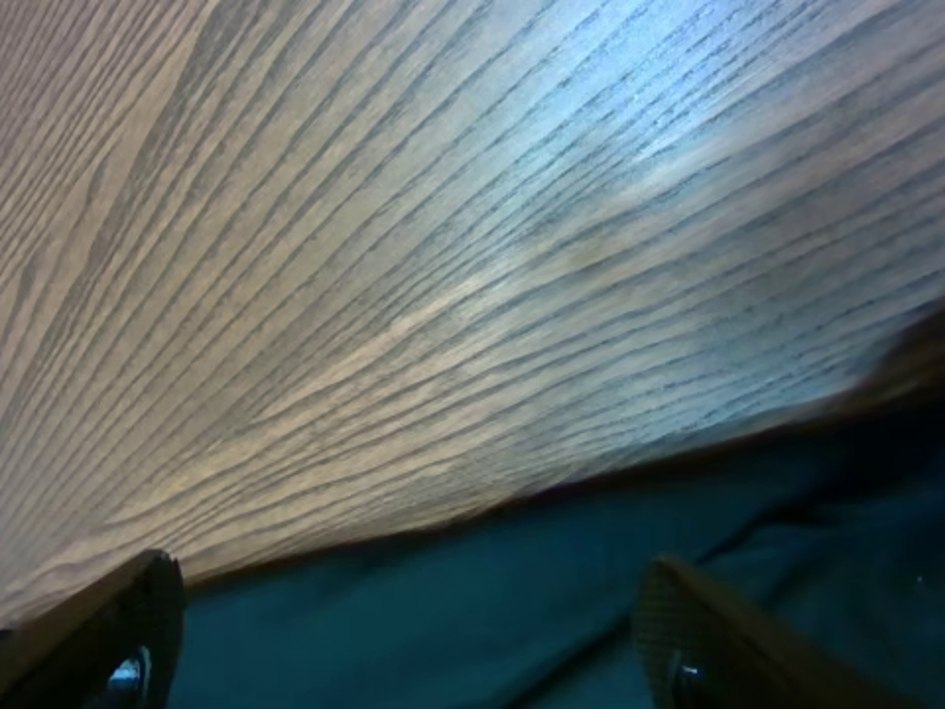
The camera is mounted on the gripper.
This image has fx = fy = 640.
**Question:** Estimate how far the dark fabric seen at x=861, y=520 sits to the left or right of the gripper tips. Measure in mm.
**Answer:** 127 millimetres right

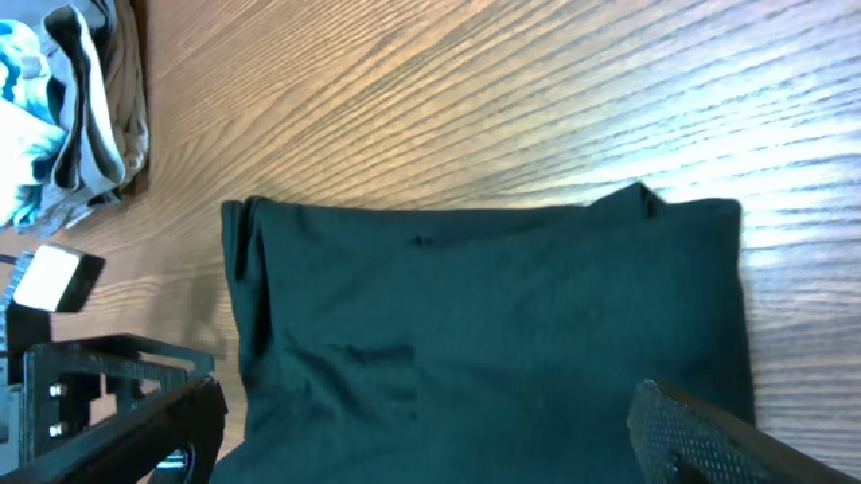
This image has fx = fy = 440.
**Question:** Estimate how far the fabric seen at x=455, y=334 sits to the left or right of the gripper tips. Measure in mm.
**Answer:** 15 millimetres right

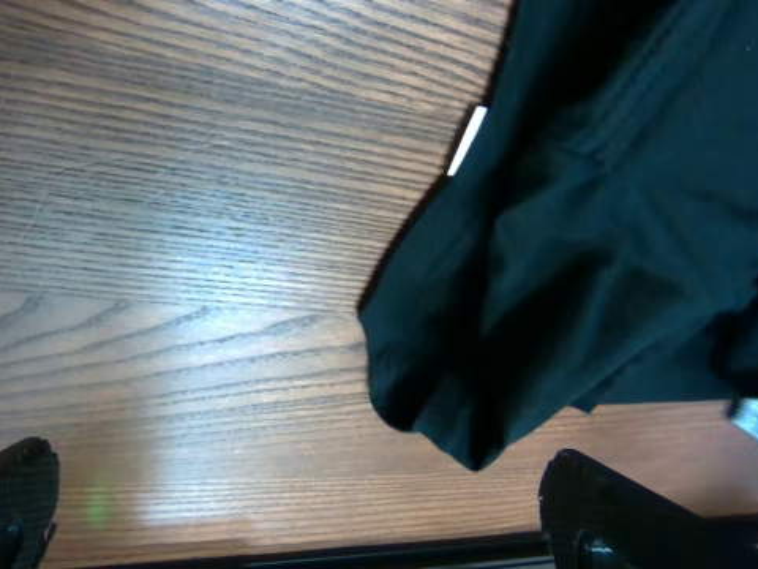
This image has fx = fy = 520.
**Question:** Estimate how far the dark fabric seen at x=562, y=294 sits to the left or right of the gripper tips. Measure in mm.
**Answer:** 113 millimetres right

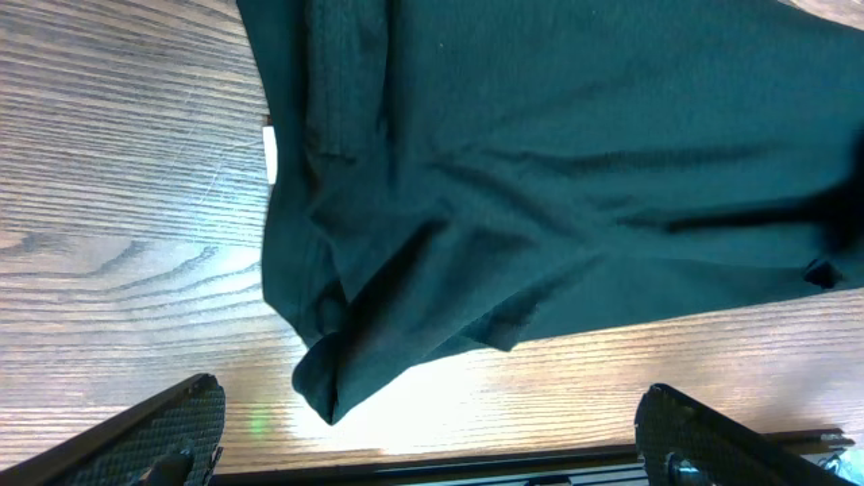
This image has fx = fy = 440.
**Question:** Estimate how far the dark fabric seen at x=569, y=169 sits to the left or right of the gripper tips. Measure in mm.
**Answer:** 68 millimetres right

